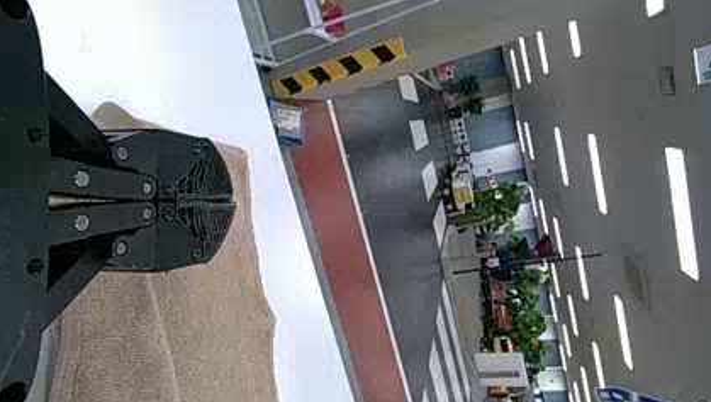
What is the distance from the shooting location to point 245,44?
0.482 metres

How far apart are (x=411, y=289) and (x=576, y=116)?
4454mm

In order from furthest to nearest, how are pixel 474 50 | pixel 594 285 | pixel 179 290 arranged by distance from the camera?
pixel 594 285 → pixel 474 50 → pixel 179 290

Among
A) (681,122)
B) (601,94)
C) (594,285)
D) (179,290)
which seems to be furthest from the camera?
(594,285)

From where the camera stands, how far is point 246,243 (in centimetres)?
39.9

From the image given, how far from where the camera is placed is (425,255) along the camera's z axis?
5420 mm

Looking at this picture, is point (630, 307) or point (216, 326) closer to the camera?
point (216, 326)

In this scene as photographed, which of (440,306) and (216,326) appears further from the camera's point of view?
(440,306)

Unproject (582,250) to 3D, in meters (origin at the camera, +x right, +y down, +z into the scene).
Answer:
(4.806, 1.041, 7.698)

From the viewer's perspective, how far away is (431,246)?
6155mm

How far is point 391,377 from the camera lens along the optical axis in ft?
10.164

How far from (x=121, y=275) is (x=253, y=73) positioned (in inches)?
12.76

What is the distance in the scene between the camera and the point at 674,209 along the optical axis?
3419 millimetres

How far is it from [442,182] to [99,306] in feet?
29.502

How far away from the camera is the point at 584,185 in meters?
6.587

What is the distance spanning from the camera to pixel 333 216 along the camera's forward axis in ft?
8.722

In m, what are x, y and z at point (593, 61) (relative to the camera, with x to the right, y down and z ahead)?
(3.203, -1.878, 4.893)

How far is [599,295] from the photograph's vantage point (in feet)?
23.144

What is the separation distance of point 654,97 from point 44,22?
14.820 ft

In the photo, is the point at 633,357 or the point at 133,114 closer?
the point at 133,114

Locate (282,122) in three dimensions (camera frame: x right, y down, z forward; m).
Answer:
(-0.398, -0.427, 2.008)

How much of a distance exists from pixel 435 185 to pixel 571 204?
10.133 feet

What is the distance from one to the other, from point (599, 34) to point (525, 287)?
975.2 centimetres
